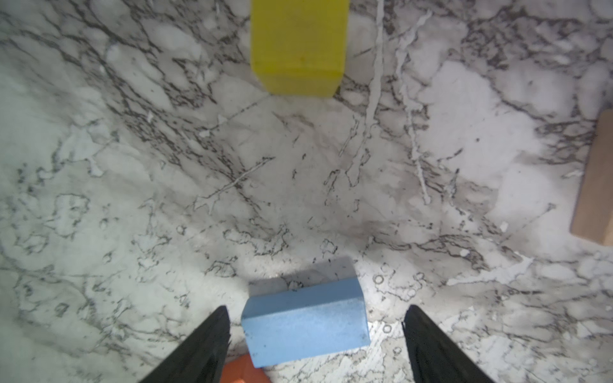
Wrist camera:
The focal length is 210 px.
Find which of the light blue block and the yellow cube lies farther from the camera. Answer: the light blue block
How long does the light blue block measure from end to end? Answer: ~6.0 centimeters
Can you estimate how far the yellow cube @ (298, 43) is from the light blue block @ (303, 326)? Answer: ~11.1 centimeters
